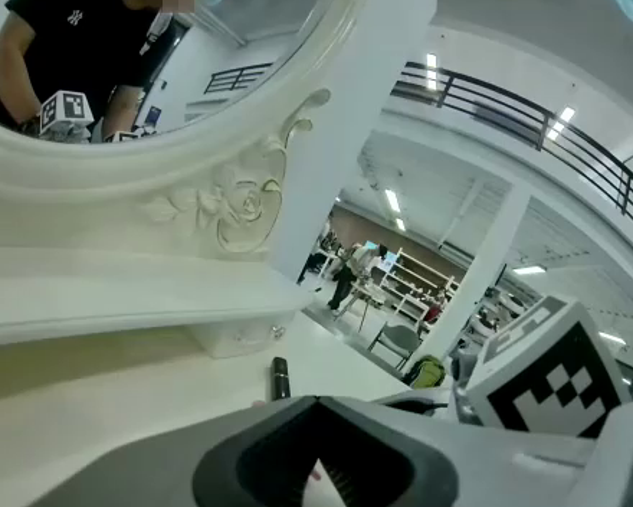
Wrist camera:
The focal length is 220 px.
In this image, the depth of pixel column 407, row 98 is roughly 225.5 cm.
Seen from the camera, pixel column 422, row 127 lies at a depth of 216.1 cm.
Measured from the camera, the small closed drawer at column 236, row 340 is 24.6 cm away.
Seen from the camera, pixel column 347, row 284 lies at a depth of 342.9 cm.
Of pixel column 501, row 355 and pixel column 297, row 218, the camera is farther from pixel column 297, row 218.
